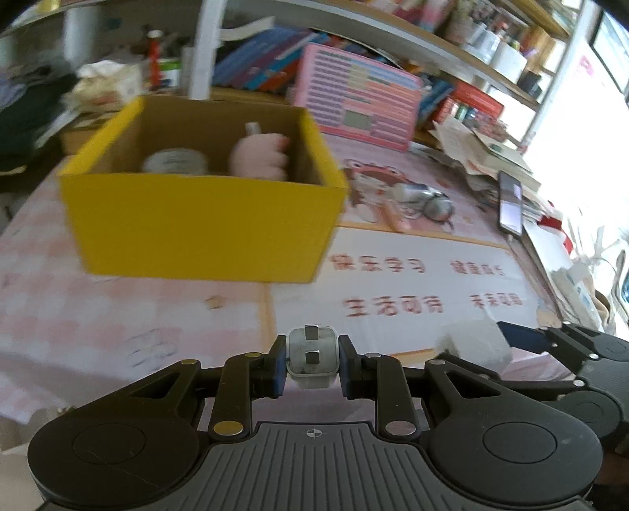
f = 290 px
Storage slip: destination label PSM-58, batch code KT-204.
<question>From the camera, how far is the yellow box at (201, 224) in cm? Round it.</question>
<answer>22 cm</answer>
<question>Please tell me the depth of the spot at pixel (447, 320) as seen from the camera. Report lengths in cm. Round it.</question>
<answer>33 cm</answer>
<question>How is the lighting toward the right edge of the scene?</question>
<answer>It is very bright there, with the upper right area washed out to near white.</answer>
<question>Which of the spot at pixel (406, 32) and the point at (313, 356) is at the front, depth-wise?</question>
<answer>the point at (313, 356)</answer>
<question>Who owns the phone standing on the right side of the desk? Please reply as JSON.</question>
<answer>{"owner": null, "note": "The photo can't show who owns the phone."}</answer>
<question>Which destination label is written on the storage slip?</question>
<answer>The destination label is PSM-58.</answer>
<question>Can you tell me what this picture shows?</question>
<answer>A black gripper holds a small whitish object over a cluttered desk with an open yellow box, a phone, a mat with red Chinese characters, and shelves of books behind.</answer>
